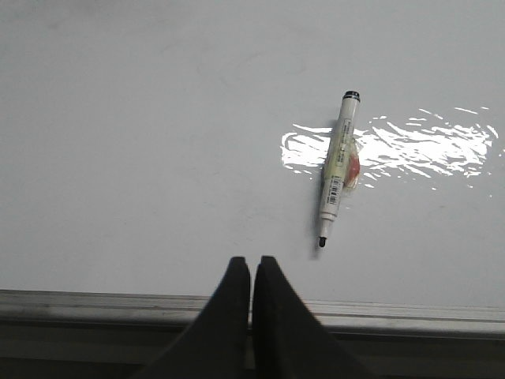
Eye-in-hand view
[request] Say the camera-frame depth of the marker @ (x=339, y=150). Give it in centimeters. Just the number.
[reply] 32.4
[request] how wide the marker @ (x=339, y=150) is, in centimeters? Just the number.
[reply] 1.9
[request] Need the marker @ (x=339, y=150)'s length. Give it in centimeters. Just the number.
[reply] 13.5
